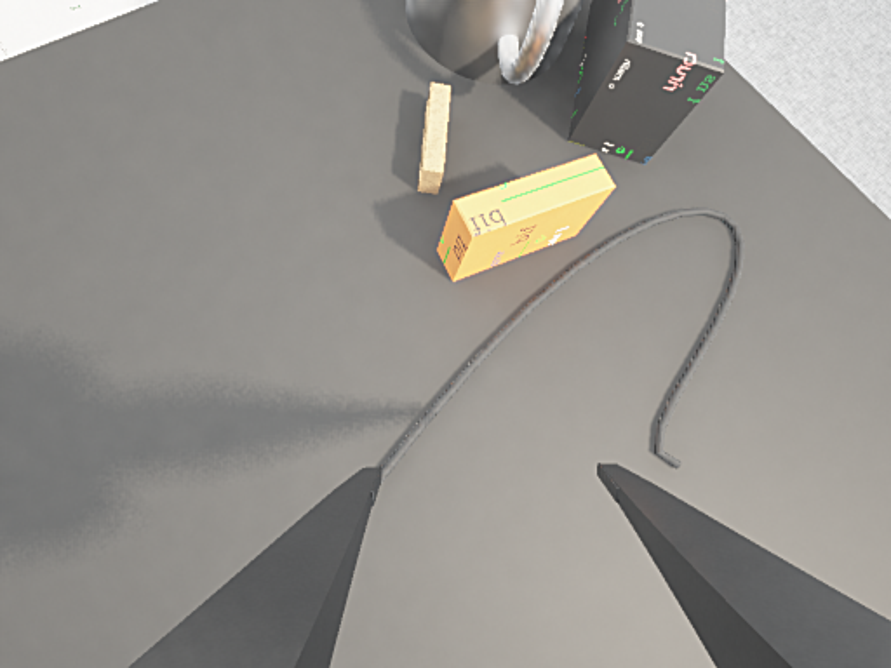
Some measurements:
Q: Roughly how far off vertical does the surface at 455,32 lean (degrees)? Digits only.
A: 0
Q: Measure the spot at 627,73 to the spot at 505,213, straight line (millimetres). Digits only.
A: 92
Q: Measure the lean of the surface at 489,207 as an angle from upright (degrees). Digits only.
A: 90
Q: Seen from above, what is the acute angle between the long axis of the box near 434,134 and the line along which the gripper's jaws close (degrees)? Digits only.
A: 85
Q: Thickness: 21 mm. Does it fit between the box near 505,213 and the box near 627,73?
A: Yes
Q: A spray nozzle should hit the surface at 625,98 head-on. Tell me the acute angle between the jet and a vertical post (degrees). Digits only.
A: 90
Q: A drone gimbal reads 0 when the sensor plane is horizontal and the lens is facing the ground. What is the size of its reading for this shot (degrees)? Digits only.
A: 21
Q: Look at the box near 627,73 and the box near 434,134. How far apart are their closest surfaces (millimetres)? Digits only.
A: 67
